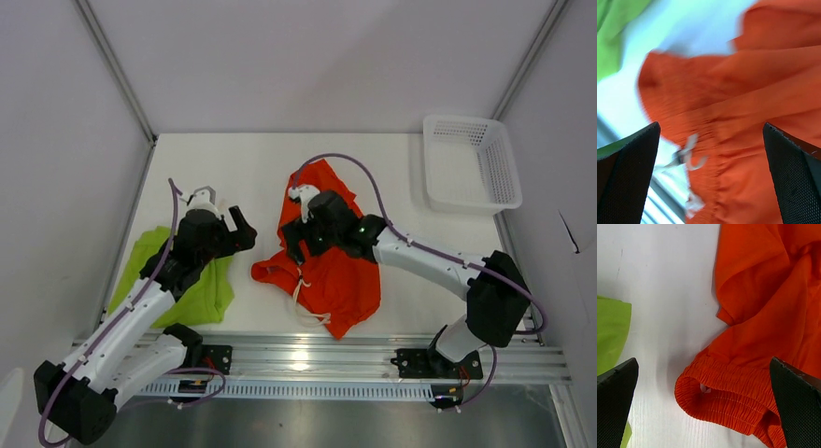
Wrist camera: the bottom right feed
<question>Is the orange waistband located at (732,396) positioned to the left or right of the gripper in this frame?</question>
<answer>The answer is right.</answer>
